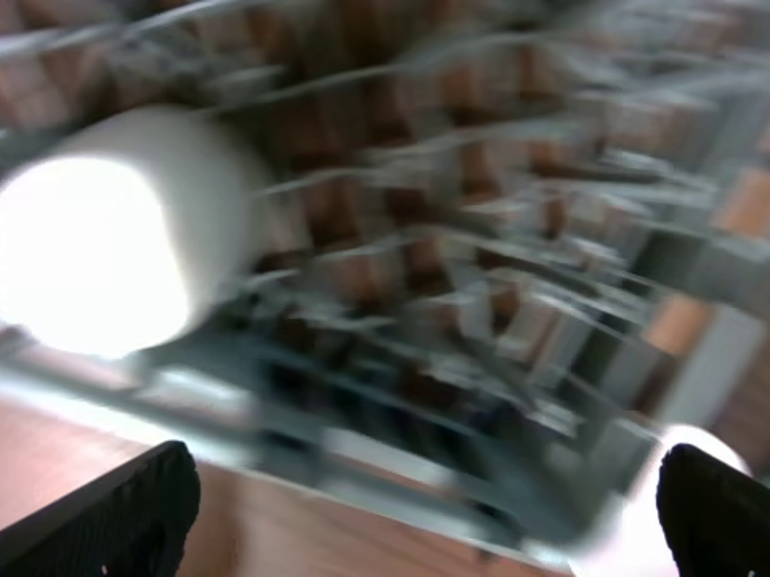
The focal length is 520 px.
Is the white cup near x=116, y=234's pixel x-coordinate greater than half the image width?
No

Would a gripper entering from the left border of the photo reach the white cup sooner than one entering from the right border?
Yes

